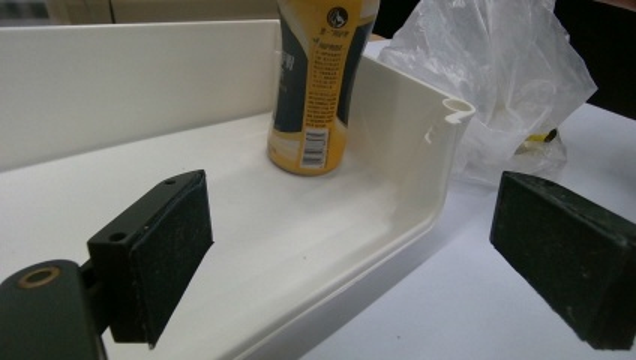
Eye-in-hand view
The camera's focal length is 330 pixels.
**Question:** Say which is more distant from the camera: the surface at (270, 86) or the surface at (263, 267).
**Answer:** That would be the surface at (270, 86).

**Question:** Estimate how far from the lens the surface at (138, 134) is.
**Answer:** 10 inches from the camera.

**Question:** For this image, determine the depth of the surface at (63, 17).
**Answer:** 46 inches from the camera.

**Question:** Could you work out the distance between the surface at (263, 267) and the surface at (138, 134)?
**Answer:** About 6 inches apart.

**Question:** Tell me the distance from the camera to the surface at (33, 216).
**Answer:** Around 7 inches.

**Question:** What depth would a depth sensor at the camera report for the surface at (459, 317)?
**Answer:** Maybe 7 inches.

